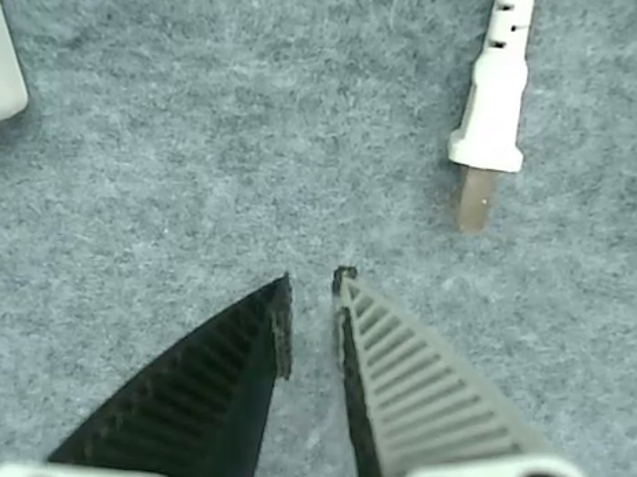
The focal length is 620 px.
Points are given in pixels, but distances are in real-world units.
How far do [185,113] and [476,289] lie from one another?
86 millimetres

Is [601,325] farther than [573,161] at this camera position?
Yes

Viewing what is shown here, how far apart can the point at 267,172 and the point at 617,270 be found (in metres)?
0.09

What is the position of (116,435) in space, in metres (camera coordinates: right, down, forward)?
(-0.028, 0.027, 0.087)

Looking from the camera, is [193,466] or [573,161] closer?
[193,466]

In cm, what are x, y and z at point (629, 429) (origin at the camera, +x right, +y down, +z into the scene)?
(8.8, 5.4, 18.2)

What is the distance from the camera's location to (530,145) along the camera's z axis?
144 mm

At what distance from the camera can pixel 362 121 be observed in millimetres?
143

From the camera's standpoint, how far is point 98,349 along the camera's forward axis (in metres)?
0.18

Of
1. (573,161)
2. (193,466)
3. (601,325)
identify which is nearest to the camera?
(193,466)

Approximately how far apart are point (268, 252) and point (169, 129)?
0.04 metres

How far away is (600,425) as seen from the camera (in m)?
0.18

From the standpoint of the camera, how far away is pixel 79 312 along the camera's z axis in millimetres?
171

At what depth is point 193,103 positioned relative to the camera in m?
0.14

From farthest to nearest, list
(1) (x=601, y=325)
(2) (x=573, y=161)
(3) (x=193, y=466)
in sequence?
(1) (x=601, y=325), (2) (x=573, y=161), (3) (x=193, y=466)

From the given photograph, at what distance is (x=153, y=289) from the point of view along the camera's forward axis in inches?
6.55

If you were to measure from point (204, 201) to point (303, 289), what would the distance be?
35 mm

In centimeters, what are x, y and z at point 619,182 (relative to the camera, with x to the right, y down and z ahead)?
(7.1, -1.3, 14.7)

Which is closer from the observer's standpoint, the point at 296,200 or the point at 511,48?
the point at 511,48

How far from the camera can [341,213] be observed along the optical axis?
15.3cm

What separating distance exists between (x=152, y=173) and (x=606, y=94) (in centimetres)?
10.7

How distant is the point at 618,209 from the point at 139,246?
0.390 ft

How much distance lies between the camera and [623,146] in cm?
14.3
